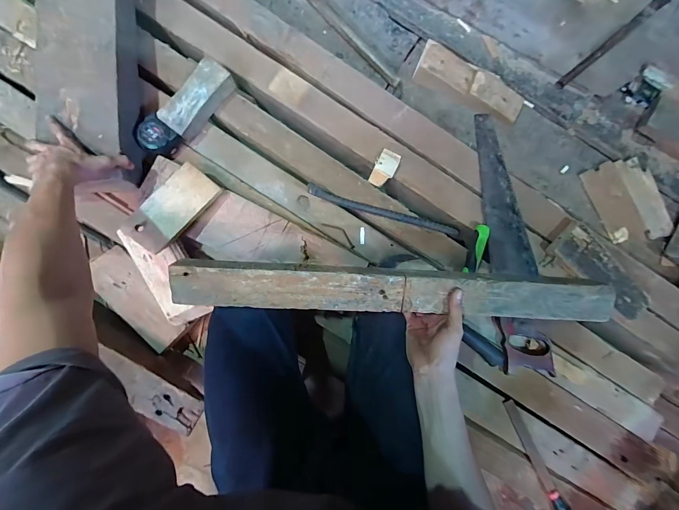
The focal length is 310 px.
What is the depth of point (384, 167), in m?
0.65
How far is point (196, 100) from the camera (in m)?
0.61
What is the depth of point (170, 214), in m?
0.56
